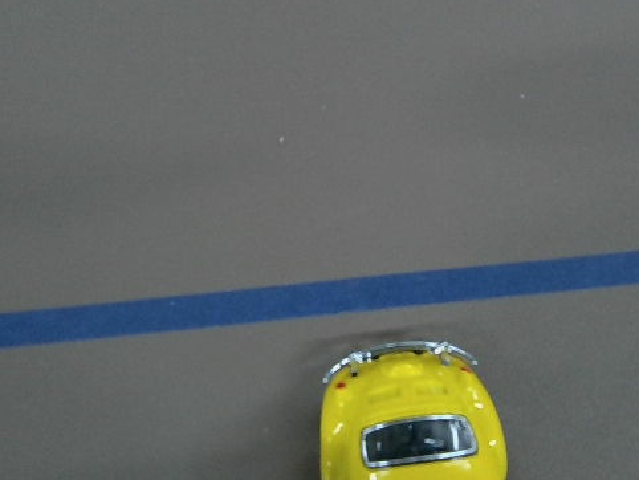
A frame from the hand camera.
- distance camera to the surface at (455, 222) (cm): 18.9
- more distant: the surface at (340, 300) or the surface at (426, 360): surface at (340, 300)
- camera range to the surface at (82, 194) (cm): 19.6
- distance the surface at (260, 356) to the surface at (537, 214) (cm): 9.6
